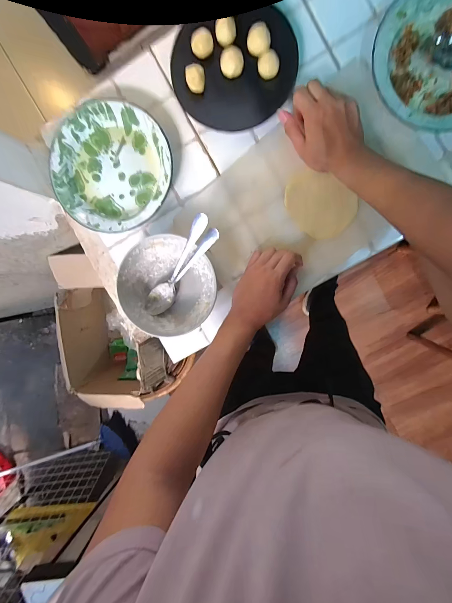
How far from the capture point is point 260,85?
0.459 m

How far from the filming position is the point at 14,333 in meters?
1.532

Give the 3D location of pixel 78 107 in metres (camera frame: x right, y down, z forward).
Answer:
(-0.245, -0.324, 0.453)

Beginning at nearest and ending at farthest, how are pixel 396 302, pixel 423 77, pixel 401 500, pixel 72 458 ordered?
pixel 401 500 < pixel 423 77 < pixel 396 302 < pixel 72 458

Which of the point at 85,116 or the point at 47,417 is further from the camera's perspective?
the point at 47,417

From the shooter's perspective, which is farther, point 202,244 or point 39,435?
point 39,435

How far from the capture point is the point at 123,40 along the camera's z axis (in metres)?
1.224

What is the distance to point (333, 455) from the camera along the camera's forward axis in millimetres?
229

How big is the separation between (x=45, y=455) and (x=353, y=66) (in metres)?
2.080

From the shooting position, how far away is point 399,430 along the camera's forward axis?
137.4cm

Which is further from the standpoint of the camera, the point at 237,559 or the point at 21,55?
the point at 21,55

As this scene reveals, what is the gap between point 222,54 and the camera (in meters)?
0.440

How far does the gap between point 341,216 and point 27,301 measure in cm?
102.0

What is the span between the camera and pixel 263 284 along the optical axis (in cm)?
42.9

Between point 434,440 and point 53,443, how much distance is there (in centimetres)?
197.9

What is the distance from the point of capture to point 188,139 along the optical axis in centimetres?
47.4

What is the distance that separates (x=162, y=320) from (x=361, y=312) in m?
1.188

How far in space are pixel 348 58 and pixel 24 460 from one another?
7.247ft

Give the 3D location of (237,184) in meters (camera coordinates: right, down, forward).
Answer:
(0.020, -0.203, 0.473)

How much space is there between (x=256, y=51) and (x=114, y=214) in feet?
1.146

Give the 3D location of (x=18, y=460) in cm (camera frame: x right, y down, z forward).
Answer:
(-120.3, 92.4, 157.9)

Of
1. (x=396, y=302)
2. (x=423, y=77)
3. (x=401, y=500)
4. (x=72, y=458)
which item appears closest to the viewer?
(x=401, y=500)

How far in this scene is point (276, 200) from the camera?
473mm
